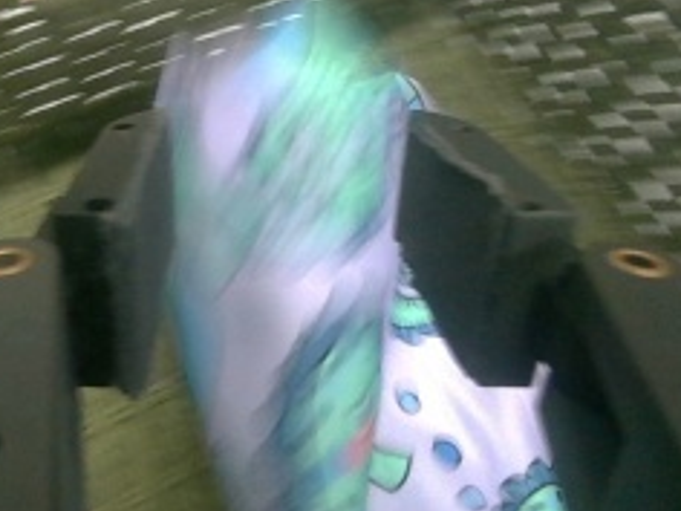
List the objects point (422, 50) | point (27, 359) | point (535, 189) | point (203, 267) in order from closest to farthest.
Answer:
point (27, 359), point (535, 189), point (203, 267), point (422, 50)

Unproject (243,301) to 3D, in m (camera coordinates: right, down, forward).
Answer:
(-0.029, 0.013, 0.183)

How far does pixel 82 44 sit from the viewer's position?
0.201 meters

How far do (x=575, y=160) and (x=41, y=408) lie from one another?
23.6 centimetres

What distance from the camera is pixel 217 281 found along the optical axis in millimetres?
184

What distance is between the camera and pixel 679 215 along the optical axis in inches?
8.87

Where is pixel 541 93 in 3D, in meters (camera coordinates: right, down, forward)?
(0.076, -0.063, 0.254)

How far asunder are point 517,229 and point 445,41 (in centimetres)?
20.6

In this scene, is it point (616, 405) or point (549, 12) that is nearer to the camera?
point (616, 405)

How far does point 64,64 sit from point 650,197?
8.21 inches

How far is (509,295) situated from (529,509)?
0.417ft

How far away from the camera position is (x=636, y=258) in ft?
0.278

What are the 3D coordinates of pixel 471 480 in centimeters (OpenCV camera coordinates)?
(3.7, 6.5, 19.3)

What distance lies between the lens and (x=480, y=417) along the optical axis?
0.653 feet

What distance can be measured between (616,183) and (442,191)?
0.542 feet

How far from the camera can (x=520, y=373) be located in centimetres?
9.4

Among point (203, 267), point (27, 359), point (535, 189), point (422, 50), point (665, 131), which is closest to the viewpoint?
point (27, 359)

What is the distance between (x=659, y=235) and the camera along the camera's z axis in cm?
23.7

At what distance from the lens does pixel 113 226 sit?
76mm

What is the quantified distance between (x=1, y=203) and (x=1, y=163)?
0.017 meters

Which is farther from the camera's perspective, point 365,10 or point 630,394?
point 365,10

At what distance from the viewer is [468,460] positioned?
195 mm

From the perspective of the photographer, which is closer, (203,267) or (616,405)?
(616,405)
